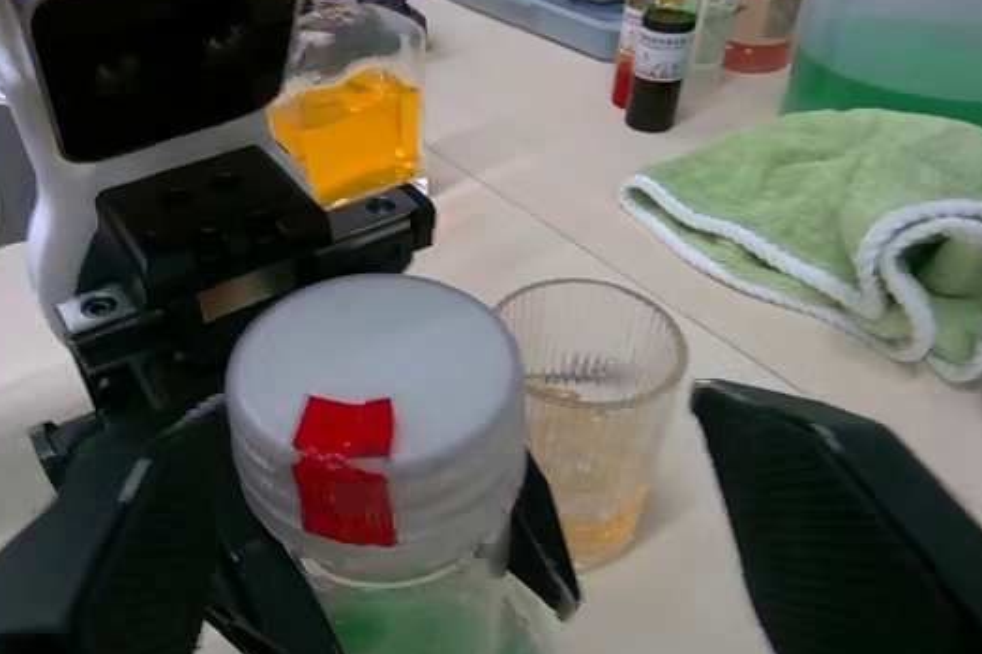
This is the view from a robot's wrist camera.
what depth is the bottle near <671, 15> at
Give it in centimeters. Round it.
52
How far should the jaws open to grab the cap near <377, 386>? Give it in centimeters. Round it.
4
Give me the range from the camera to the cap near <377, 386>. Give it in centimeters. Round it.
9
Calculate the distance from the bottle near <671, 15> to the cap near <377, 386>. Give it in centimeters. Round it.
53
